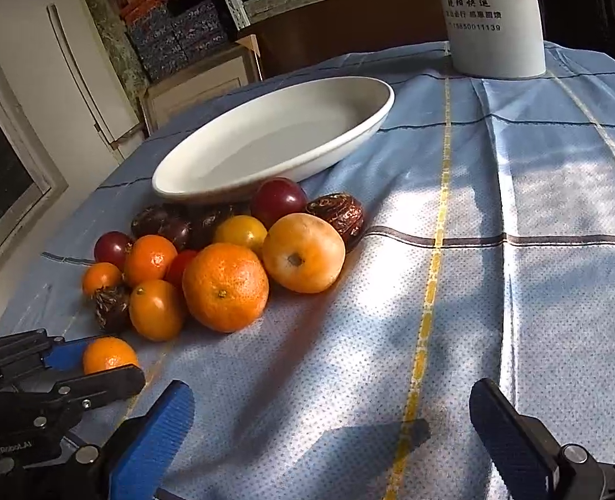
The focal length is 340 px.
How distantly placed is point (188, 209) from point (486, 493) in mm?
274

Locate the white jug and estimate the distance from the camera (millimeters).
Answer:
[492,14], 294 millimeters

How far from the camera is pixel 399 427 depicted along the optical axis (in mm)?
113

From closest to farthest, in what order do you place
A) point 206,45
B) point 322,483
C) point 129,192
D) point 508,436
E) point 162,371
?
point 508,436
point 322,483
point 162,371
point 129,192
point 206,45

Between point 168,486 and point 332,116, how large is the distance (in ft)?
1.184

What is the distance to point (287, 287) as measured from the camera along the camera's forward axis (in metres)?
0.179

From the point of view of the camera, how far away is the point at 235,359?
0.169m

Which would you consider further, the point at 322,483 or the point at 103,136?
the point at 103,136

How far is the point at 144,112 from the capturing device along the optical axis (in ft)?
4.607

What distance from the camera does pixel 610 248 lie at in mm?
131

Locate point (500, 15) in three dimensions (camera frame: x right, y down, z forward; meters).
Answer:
(0.219, -0.292, 0.290)

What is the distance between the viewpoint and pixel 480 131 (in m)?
0.256

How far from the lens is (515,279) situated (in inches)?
5.67

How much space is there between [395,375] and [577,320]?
87 mm

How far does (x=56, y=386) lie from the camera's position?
0.430 feet

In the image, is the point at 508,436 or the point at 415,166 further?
the point at 415,166

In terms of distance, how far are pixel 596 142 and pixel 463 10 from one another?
0.803 ft

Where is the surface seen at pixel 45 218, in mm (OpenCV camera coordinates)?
(-1037, -158, 1060)
